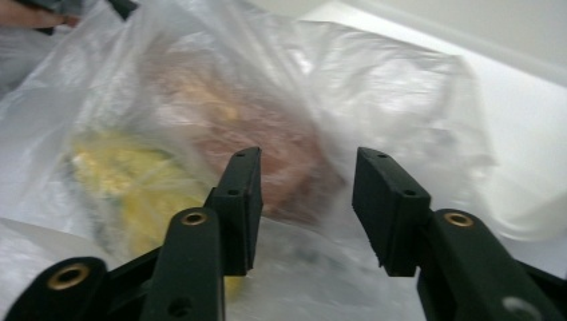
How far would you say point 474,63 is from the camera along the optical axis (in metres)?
0.254

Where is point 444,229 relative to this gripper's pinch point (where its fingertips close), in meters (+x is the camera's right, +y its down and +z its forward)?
(0.028, 0.009, -0.046)

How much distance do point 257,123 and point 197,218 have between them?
0.138 metres

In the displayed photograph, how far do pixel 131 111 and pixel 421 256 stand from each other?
0.707 ft

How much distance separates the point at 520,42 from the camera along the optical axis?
250 millimetres

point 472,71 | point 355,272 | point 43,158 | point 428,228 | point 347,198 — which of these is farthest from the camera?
point 472,71

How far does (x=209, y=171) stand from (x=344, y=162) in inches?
3.39

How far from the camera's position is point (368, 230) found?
0.093m

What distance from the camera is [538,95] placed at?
8.98 inches

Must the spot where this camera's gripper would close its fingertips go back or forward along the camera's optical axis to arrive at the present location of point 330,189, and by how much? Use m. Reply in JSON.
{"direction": "forward", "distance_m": 0.064}

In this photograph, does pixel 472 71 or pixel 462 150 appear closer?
pixel 462 150

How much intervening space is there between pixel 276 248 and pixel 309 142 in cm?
7.3

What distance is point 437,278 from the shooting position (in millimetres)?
65

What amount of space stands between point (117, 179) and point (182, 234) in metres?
0.137

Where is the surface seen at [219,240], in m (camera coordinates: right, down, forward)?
(-0.014, 0.018, 0.065)

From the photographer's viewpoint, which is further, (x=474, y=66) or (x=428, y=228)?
(x=474, y=66)

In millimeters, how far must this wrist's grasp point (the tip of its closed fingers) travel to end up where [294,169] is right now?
67

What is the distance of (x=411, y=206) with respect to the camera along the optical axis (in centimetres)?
7.4

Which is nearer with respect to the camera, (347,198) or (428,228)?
(428,228)

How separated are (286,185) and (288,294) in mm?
60

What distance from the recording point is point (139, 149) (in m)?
0.192

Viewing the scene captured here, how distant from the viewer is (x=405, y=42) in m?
0.264

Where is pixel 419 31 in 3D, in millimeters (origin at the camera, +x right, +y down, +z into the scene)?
(135, -128, 286)

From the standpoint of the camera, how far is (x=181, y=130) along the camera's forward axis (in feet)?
0.662

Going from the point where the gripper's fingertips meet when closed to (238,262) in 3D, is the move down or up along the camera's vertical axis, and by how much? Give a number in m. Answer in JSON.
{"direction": "down", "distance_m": 0.021}

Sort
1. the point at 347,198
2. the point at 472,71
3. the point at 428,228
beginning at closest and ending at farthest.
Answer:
the point at 428,228, the point at 347,198, the point at 472,71

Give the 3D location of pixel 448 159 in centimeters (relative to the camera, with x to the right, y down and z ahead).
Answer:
(10.9, 0.0, 19.1)
